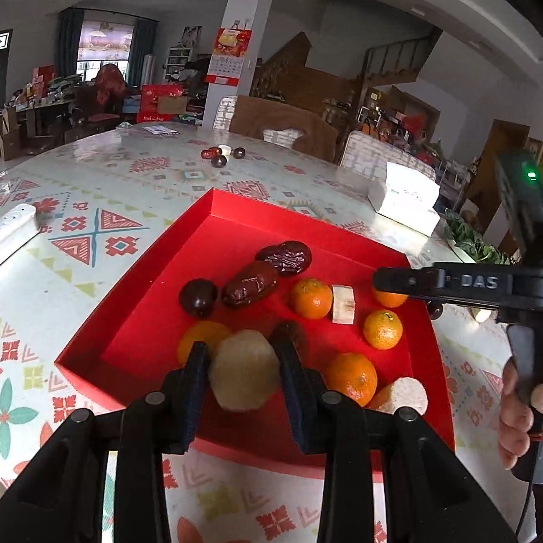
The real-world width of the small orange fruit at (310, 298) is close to 33 mm.
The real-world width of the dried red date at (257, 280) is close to 25 mm.
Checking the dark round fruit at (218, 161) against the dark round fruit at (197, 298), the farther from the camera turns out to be the dark round fruit at (218, 161).
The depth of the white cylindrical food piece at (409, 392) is 127 mm.
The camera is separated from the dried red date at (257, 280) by 186 mm.
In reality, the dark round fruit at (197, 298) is 25 mm wide.
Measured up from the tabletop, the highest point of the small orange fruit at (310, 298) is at 30 mm.
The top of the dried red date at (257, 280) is 29 mm above the tabletop.
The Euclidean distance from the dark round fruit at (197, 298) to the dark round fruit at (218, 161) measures 334 mm.
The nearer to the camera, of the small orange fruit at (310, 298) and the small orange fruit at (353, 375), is the small orange fruit at (353, 375).
